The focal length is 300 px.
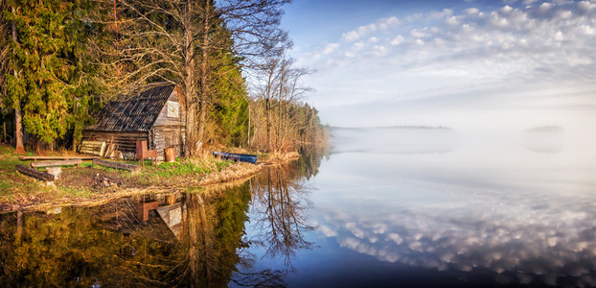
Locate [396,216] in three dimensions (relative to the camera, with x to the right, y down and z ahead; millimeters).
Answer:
(3239, 2386, 9992)

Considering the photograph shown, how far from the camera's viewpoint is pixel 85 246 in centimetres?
646

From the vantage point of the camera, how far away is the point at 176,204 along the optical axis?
1033 cm

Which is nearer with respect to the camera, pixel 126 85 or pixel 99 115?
pixel 126 85

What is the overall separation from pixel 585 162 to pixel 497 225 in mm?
29328

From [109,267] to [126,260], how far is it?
0.32 metres

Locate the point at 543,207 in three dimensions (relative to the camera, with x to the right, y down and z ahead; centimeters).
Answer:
(912, 236, 1124)

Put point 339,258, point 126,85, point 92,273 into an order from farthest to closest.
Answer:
point 126,85 > point 339,258 > point 92,273

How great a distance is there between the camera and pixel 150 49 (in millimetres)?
14727

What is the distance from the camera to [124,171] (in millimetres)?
14242

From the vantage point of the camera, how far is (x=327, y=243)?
7465mm

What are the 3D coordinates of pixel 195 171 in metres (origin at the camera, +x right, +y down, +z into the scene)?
(-5.09, 1.36, 15.12)

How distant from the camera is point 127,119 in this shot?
21.3 metres

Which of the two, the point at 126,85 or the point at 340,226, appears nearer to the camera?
the point at 340,226

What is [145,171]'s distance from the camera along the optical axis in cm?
1420

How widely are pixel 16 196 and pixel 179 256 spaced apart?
24.4 feet

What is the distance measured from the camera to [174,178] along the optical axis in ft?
46.0

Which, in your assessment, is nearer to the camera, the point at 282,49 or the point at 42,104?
the point at 282,49

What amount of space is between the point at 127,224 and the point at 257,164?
15085 millimetres

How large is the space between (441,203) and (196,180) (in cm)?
1076

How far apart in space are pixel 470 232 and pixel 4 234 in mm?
11502

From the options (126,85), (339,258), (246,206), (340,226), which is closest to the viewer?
(339,258)

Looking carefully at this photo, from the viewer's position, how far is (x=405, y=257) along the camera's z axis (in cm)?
654
